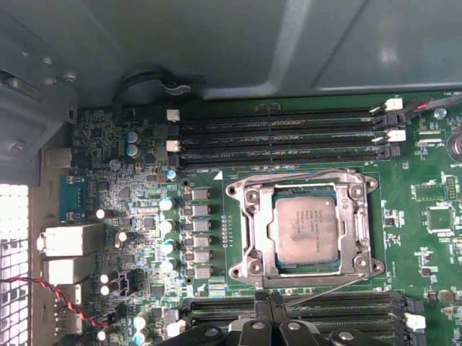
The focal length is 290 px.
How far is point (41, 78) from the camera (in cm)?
13.5
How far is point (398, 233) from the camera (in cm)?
19.0
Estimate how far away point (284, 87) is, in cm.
18.6
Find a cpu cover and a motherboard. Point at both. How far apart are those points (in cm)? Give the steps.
Cpu cover: pixel (351, 231), depth ≈ 18.4 cm
Motherboard: pixel (426, 238), depth ≈ 18.9 cm
Offset in the image plane ≈ 5.3 cm
Depth offset = 18.9 - 18.4 = 0.5 cm
Straight-line distance = sqrt(offset in the image plane^2 + depth offset^2) = sqrt(5.3^2 + 0.5^2) = 5.3 cm
